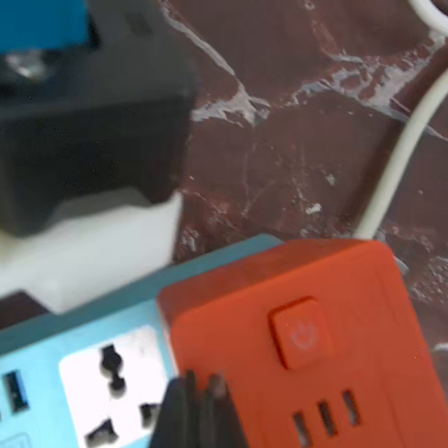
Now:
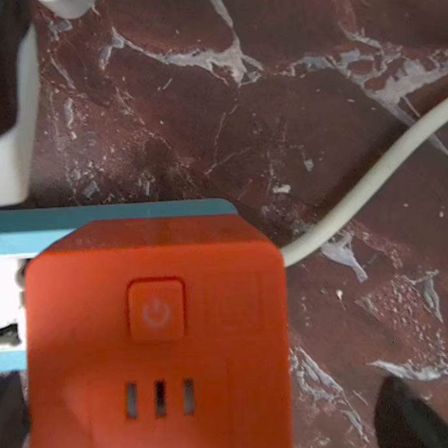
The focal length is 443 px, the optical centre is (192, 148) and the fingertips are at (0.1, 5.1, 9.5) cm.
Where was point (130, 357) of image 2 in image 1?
[289, 387]
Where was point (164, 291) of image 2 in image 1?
[305, 312]
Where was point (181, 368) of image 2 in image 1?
[337, 381]
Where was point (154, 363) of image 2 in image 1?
[312, 386]
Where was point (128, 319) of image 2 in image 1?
[280, 350]
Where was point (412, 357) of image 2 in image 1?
out of view
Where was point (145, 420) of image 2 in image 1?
[320, 445]
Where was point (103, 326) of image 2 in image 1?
[256, 366]
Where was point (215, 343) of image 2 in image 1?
[359, 347]
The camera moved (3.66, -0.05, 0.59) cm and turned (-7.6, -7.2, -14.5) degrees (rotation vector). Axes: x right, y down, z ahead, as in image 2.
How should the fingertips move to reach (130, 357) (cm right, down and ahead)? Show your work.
Same point in image 1: (289, 387)
Lens distortion: small
Without the rotation = (289, 387) rotated by (7.6, 7.2, 14.5) degrees = (286, 344)
Disparity in x = 286 − 130 = 156 px
Pixels from centre = 286 − 192 = 94 px
Depth = (focal length × move right − pixels from centre × move ahead) ÷ disparity = (443 × 3.66 − 94 × 0.59) ÷ 156 = (1621.38 − 55.46) ÷ 156 = 1565.92 ÷ 156 = 10.0 cm
Right of the camera ≈ -1.4 cm
Down from the camera ≈ 4.4 cm
From the fingertips = (right, down, depth) − fingertips = (-1.4, 4.4, 10.0) − (0.1, 5.1, 9.5) = (-1.5, -0.7, 0.5) cm
If I closed now, would that point be between the fingertips? maybe
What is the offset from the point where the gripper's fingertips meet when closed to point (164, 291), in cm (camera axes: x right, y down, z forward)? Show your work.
Same point in image 1: (305, 312)
Lens distortion: small
Without the rotation = (305, 312) rotated by (7.6, 7.2, 14.5) degrees = (322, 282)
Disparity in x = 322 − 164 = 158 px
Pixels from centre = 322 − 192 = 130 px
Depth = (focal length × move right − pixels from centre × move ahead) ÷ disparity = (443 × 3.66 − 130 × 0.59) ÷ 158 = (1621.38 − 76.7) ÷ 158 = 1544.68 ÷ 158 = 9.8 cm
Right of the camera ≈ -0.6 cm
Down from the camera ≈ 2.9 cm
From the fingertips = (right, down, depth) − fingertips = (-0.6, 2.9, 9.8) − (0.1, 5.1, 9.5) = (-0.7, -2.2, 0.3) cm
If I closed now, would that point be between the fingertips? maybe
